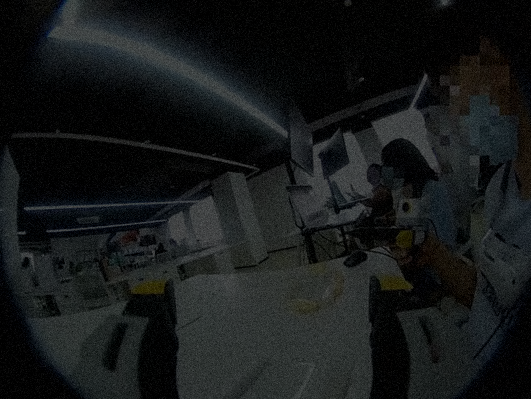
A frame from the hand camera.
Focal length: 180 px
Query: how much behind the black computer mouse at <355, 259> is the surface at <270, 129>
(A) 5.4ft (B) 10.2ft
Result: B
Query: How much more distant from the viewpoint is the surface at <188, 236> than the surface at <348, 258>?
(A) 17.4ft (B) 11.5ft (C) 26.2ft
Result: A
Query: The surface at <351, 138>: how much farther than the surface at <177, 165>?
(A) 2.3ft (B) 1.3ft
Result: A
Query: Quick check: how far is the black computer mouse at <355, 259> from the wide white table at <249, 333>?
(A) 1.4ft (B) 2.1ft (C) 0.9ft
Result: A
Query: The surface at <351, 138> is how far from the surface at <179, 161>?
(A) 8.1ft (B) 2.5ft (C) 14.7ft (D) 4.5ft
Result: C
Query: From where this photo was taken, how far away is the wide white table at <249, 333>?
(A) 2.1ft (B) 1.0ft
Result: B
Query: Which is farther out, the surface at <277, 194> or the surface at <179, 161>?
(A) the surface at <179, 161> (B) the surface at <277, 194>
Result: B
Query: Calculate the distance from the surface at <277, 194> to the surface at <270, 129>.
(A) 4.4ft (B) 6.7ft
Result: B
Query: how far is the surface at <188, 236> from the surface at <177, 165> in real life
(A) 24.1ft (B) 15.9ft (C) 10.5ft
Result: C
